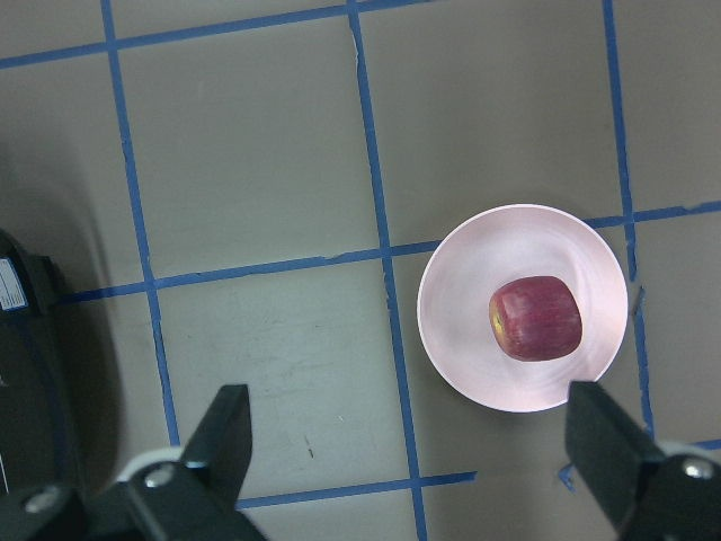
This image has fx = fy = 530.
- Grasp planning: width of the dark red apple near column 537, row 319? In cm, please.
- roughly 7.5 centimetres
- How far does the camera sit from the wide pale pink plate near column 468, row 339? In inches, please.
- Estimated at 20.4 inches.
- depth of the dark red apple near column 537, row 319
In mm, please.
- 443 millimetres or so.
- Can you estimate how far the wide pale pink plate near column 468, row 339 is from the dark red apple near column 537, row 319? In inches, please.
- roughly 3.6 inches
